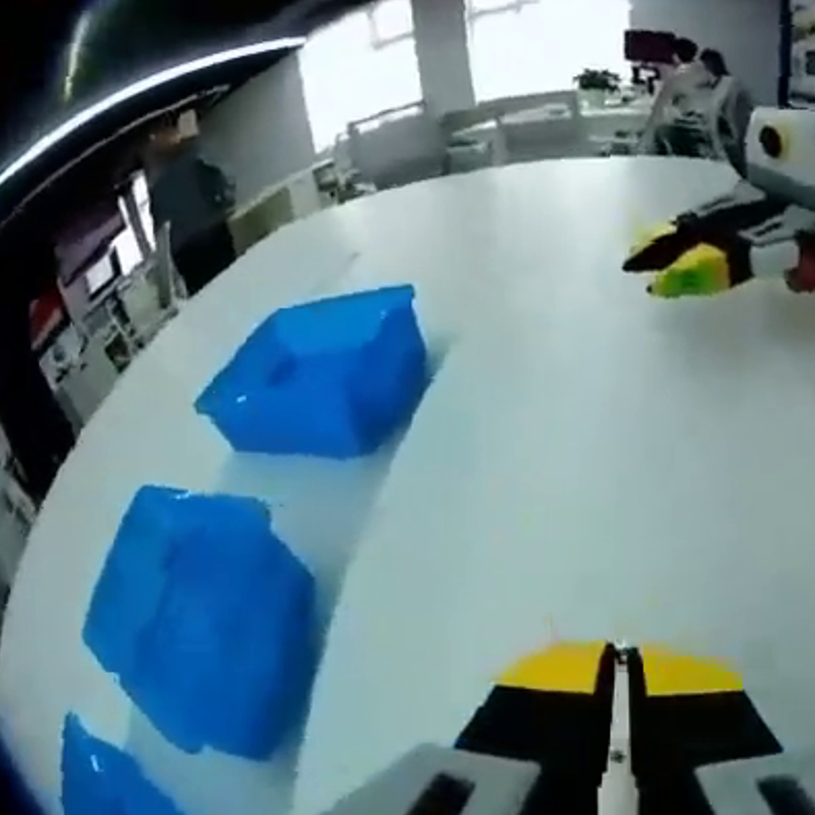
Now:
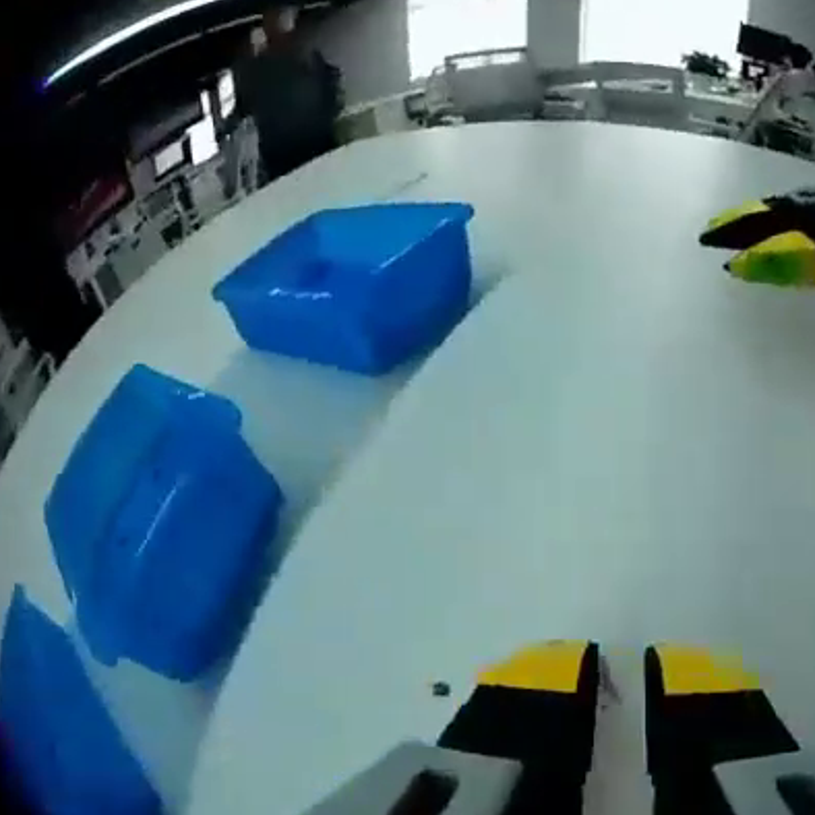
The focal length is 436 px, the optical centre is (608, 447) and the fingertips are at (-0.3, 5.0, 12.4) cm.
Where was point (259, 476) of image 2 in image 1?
[288, 561]
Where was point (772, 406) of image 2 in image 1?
[716, 408]
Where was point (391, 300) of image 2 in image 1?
[362, 383]
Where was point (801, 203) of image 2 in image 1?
[703, 216]
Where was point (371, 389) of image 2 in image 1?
[362, 468]
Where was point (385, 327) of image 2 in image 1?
[363, 409]
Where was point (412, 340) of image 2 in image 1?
[389, 416]
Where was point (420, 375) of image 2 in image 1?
[404, 446]
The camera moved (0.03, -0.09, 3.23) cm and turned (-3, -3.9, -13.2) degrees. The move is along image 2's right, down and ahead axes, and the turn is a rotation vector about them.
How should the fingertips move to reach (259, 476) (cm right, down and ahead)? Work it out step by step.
In image 1: (288, 561)
Lens distortion: too large to triangulate
Depth: about 14.3 cm
Right of the camera: about -15.0 cm
Down from the camera: about 1.2 cm
Offset = (right, down, depth) - fingertips = (-15.0, 1.2, 14.3) - (-0.3, 5.0, 12.4) = (-14.7, -3.8, 1.9) cm
Would closing now pinch that exact spot? no
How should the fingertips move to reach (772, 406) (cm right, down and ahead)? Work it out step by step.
In image 1: (716, 408)
Lens distortion: too large to triangulate
Depth: about 20.8 cm
Right of the camera: about 8.3 cm
Down from the camera: about -2.1 cm
Offset = (right, down, depth) - fingertips = (8.3, -2.1, 20.8) - (-0.3, 5.0, 12.4) = (8.6, -7.1, 8.4) cm
Would closing now pinch that exact spot? no
